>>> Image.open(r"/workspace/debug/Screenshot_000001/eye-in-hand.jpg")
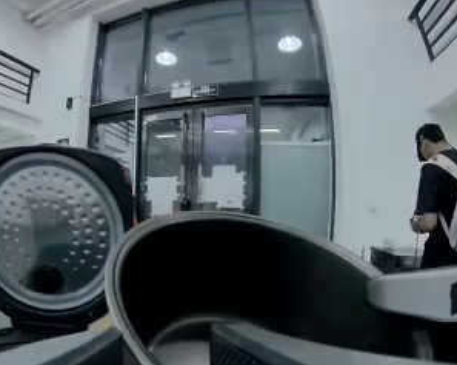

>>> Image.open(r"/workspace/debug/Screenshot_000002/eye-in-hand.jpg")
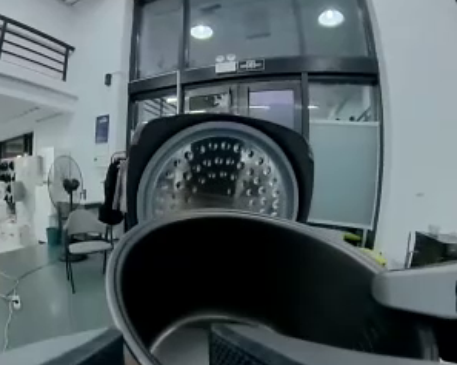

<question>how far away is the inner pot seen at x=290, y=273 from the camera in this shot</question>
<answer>The inner pot seen at x=290, y=273 appears at a camera distance of 0.18 metres.</answer>
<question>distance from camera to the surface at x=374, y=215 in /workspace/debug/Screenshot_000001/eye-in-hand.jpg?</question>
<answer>The distance from the camera to the surface at x=374, y=215 in /workspace/debug/Screenshot_000001/eye-in-hand.jpg is 2.44 metres.</answer>
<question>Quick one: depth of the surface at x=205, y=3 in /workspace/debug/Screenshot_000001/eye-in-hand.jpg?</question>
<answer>The surface at x=205, y=3 in /workspace/debug/Screenshot_000001/eye-in-hand.jpg lies at roughly 3.32 metres from the camera.</answer>
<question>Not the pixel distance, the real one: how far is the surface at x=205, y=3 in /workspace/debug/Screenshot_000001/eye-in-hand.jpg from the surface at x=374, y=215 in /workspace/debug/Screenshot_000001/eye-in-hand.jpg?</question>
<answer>In the real scene, the surface at x=205, y=3 in /workspace/debug/Screenshot_000001/eye-in-hand.jpg and the surface at x=374, y=215 in /workspace/debug/Screenshot_000001/eye-in-hand.jpg are separated by 3.73 metres, point to point.</answer>
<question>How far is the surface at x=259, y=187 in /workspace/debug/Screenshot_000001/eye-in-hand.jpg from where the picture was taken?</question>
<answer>Looking through the camera, the surface at x=259, y=187 in /workspace/debug/Screenshot_000001/eye-in-hand.jpg is about 2.91 metres away.</answer>
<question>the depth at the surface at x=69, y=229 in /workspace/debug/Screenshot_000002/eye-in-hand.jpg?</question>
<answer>From the lens, the surface at x=69, y=229 in /workspace/debug/Screenshot_000002/eye-in-hand.jpg is about 1.95 metres away.</answer>
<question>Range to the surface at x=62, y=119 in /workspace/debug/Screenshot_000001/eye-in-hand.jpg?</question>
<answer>The surface at x=62, y=119 in /workspace/debug/Screenshot_000001/eye-in-hand.jpg sits 3.09 metres from the camera.</answer>
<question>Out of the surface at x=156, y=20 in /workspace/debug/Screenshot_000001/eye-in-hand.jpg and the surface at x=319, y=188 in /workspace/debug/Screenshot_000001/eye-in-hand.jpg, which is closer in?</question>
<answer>Checking the surface at x=156, y=20 in /workspace/debug/Screenshot_000001/eye-in-hand.jpg against the surface at x=319, y=188 in /workspace/debug/Screenshot_000001/eye-in-hand.jpg, the one with less depth is the surface at x=319, y=188 in /workspace/debug/Screenshot_000001/eye-in-hand.jpg.</answer>
